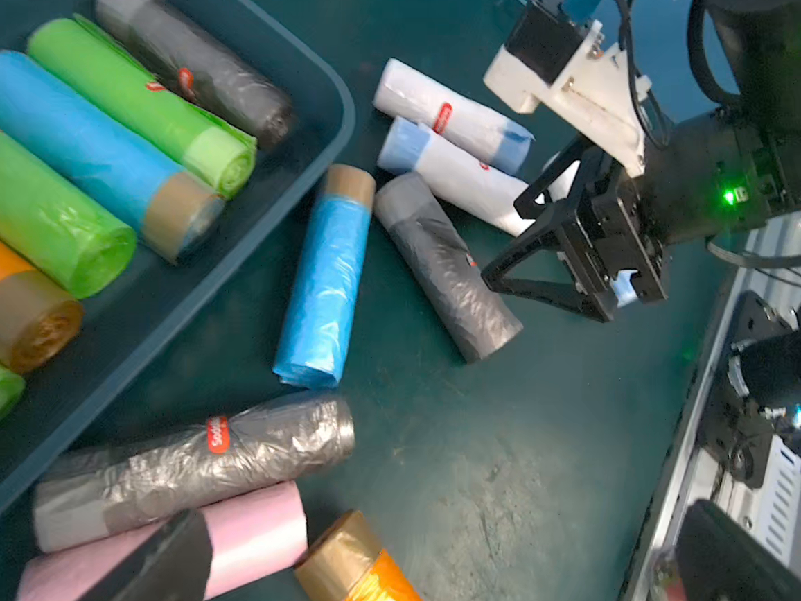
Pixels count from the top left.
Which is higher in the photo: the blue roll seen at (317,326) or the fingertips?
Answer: the blue roll seen at (317,326)
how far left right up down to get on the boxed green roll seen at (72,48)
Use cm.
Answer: left 24 / up 6
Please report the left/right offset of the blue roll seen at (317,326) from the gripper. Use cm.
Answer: left 8
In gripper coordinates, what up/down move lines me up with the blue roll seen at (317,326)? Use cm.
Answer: down 9
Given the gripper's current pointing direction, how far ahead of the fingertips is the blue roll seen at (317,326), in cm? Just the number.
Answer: 18
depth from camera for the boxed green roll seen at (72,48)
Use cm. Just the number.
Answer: 30
